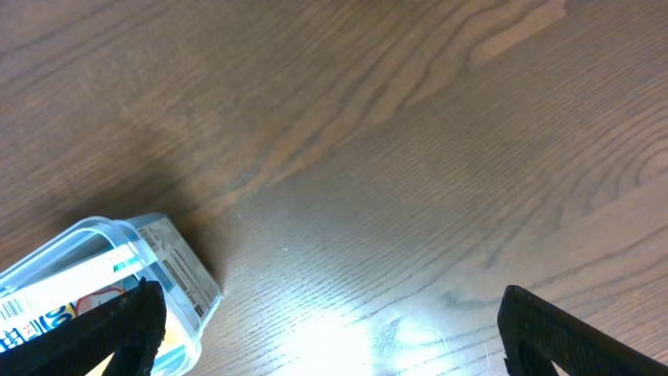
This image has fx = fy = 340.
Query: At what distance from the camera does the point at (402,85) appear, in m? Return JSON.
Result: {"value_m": 0.317}
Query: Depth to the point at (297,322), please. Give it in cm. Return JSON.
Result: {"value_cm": 34.3}
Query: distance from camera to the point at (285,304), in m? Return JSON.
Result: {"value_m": 0.341}
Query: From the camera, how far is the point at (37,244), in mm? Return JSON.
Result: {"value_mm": 336}
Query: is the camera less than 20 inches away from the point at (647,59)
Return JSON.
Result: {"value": true}
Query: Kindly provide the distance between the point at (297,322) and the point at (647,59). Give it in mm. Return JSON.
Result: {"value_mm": 418}
